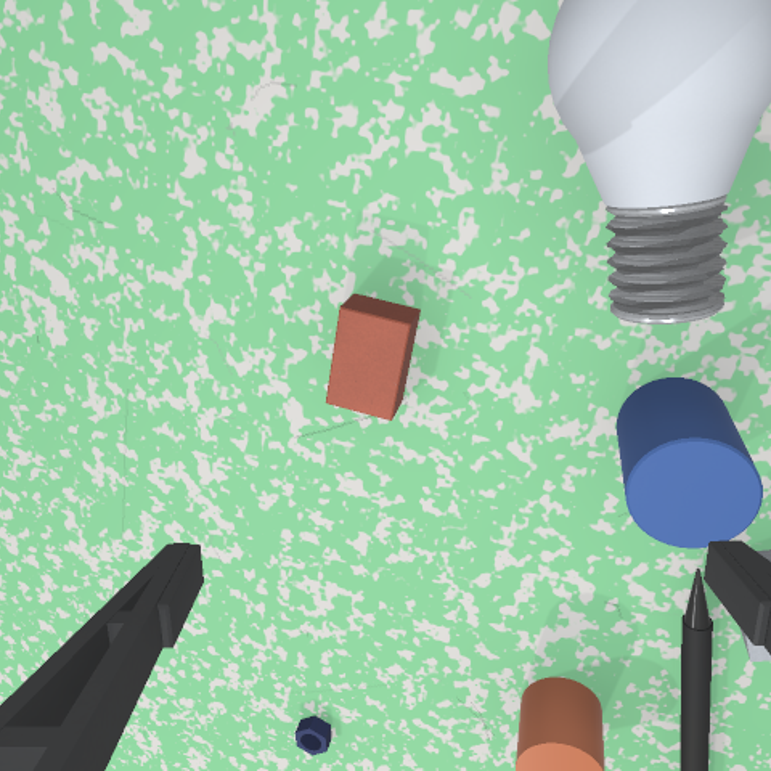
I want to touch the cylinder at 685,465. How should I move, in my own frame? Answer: Right by 5.7 cm, up by 0.1 cm and forward by 4.0 cm.
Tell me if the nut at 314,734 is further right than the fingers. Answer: No.
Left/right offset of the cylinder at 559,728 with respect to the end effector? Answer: Right by 4.3 cm.
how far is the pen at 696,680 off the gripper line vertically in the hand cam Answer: Down by 8.8 cm.
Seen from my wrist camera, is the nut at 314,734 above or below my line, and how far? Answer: Down by 14.6 cm.
